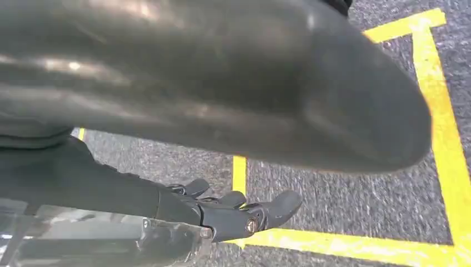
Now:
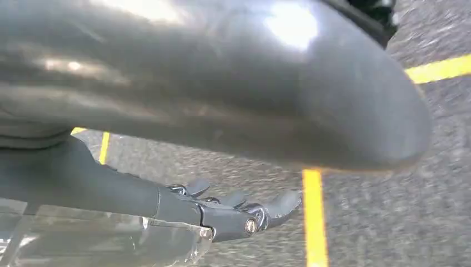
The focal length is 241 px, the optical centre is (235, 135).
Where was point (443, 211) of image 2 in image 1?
[418, 194]
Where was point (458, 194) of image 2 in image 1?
[432, 179]
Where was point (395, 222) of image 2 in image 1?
[372, 206]
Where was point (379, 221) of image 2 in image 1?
[357, 205]
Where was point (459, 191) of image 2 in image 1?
[433, 176]
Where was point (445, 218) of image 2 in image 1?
[419, 202]
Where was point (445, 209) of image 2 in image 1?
[420, 193]
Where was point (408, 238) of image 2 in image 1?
[384, 221]
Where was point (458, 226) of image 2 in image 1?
[430, 209]
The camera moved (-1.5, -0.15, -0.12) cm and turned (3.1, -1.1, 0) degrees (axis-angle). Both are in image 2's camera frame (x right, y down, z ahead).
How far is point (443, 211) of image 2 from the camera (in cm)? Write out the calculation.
In image 1: (418, 194)
Lens distortion: small
Corrected for the turn = (418, 194) rotated by (-3.1, 1.1, 0) degrees = (428, 209)
Disparity in x = 428 - 443 = -15 px
Pixels from centre = 428 - 235 = 193 px
Depth = (focal length * move right - pixels from centre * move ahead) / disparity = (241 * (-1.5) - 193 * (-0.12)) / (-15) = (-361.5 - (-23.16)) / (-15) = -338.34 / (-15) = 22.6 cm
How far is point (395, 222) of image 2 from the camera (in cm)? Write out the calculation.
In image 1: (372, 206)
Lens distortion: small
Corrected for the turn = (372, 206) rotated by (-3.1, 1.1, 0) degrees = (381, 221)
Disparity in x = 381 - 395 = -14 px
Pixels from centre = 381 - 235 = 146 px
Depth = (focal length * move right - pixels from centre * move ahead) / disparity = (241 * (-1.5) - 146 * (-0.12)) / (-14) = (-361.5 - (-17.52)) / (-14) = -343.98 / (-14) = 24.6 cm
